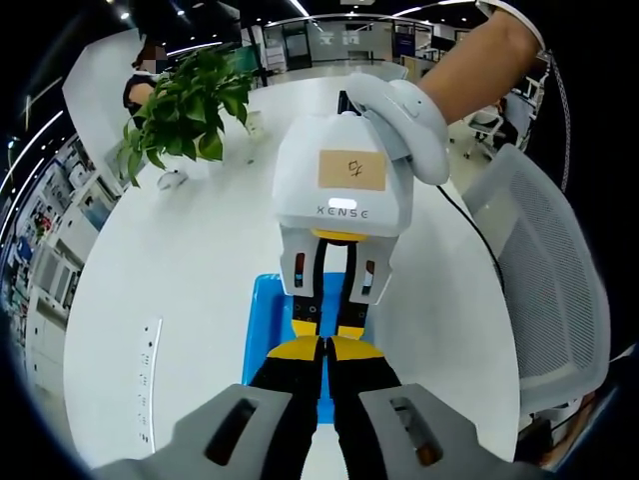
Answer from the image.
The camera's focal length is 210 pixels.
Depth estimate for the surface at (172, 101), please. 29.0 centimetres
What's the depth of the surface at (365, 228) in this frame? 8.4 centimetres
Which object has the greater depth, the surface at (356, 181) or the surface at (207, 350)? the surface at (207, 350)
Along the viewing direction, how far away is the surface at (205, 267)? 33.0 centimetres
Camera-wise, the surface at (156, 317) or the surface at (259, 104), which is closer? the surface at (156, 317)
